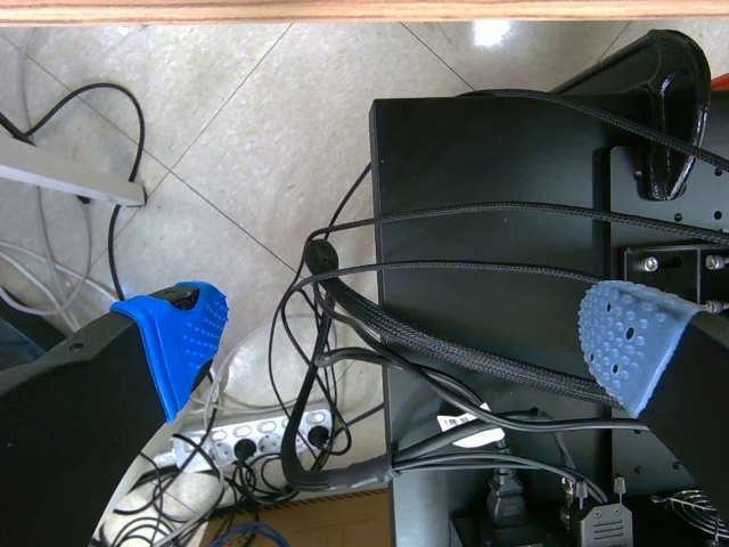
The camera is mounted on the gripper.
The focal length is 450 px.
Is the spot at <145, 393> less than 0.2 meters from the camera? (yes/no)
yes
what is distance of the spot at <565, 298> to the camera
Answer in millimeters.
approximately 314 millimeters
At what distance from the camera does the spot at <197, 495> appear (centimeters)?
approximately 77.8 centimeters
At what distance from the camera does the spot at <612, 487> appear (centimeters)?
approximately 27.2 centimeters
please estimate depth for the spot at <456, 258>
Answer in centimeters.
approximately 30.4 centimeters
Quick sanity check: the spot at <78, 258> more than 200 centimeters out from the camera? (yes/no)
no
